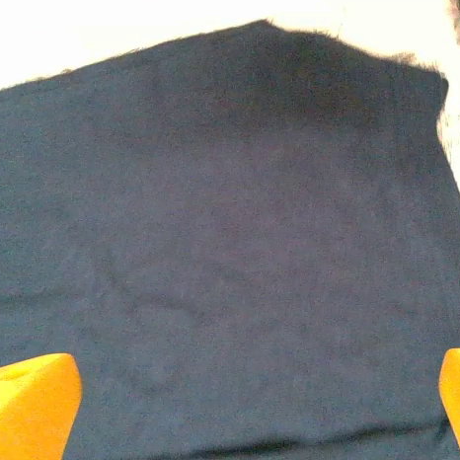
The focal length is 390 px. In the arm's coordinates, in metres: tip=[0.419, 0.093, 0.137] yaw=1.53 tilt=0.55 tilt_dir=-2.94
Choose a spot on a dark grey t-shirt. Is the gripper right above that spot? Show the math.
Dark grey t-shirt: pixel (220, 217)
Going straight down, the gripper lands at: (289, 307)
Gap right in the picture ≈ -0.037 m
Gap up in the picture ≈ 0.050 m
Picture right, in the arm's axes = (cos(yaw), sin(yaw)) = (cos(1.53), sin(1.53)) = (0.041, 0.999)
Picture up, in the arm's axes = (-sin(yaw), cos(yaw)) = (-0.999, 0.041)
Move = gap right · picture right + gap up · picture up = -0.037 · (0.041, 0.999) + 0.050 · (-0.999, 0.041) = (-0.051, -0.035) m
Goal = tip + move = (0.419, 0.093) + (-0.051, -0.035) = (0.368, 0.058) m
Distance to move = √((-0.051)² + (-0.035)²) = 0.062 m
Lined up (within 0.02 m)? 0.062 ≥ 0.02, so no
